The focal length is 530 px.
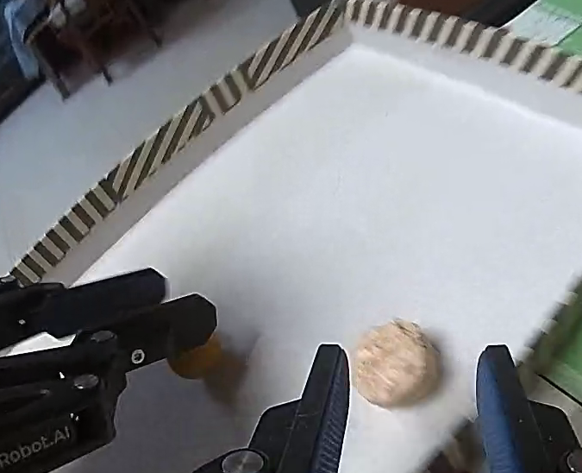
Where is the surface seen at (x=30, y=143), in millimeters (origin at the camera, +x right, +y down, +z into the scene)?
(-1674, -560, 3054)

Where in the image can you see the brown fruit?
(195,358)

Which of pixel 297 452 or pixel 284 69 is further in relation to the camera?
pixel 284 69

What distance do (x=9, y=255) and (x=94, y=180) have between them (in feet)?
1.755

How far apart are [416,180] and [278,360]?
0.331 ft

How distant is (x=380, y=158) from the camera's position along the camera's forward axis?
254 millimetres

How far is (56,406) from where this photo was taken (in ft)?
0.393

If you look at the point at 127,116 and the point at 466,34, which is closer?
the point at 466,34

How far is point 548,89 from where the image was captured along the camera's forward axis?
0.218 metres

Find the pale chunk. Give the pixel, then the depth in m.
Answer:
(397, 362), 0.165 m

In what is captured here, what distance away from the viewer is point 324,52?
31.7 centimetres

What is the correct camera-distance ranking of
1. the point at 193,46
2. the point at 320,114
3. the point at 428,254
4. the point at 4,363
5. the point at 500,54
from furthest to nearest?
the point at 193,46 → the point at 320,114 → the point at 500,54 → the point at 428,254 → the point at 4,363

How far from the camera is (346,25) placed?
317 mm

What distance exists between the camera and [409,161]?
244mm

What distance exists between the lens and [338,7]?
12.09 inches

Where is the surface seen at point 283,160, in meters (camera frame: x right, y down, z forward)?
(-0.005, -0.040, 0.282)

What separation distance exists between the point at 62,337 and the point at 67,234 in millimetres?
95

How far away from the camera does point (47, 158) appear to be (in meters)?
2.713

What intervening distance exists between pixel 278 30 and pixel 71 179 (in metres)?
1.190
